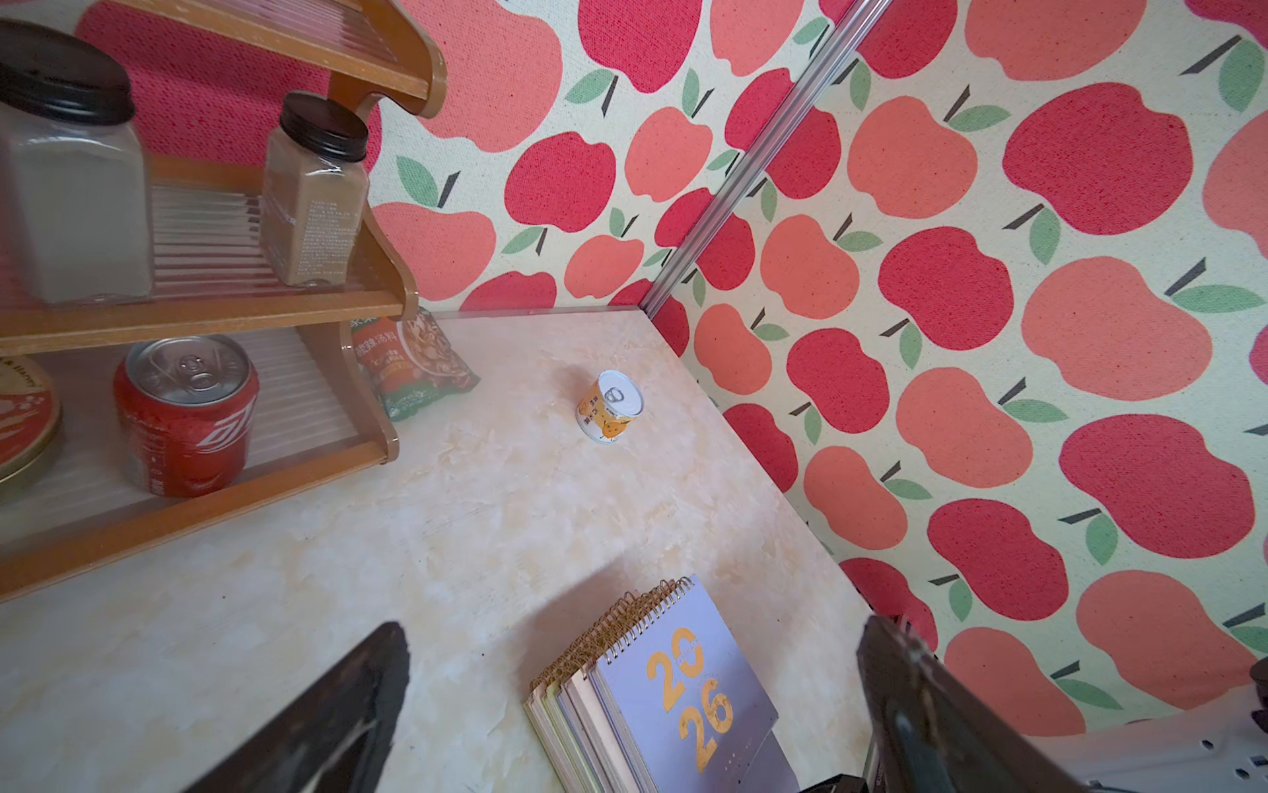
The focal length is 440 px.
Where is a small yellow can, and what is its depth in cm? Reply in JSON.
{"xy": [609, 406], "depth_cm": 57.2}
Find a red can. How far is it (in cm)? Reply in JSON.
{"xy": [187, 384], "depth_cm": 26.0}
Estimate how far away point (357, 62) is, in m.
0.240
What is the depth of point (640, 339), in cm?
84.6
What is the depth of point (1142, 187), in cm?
54.0
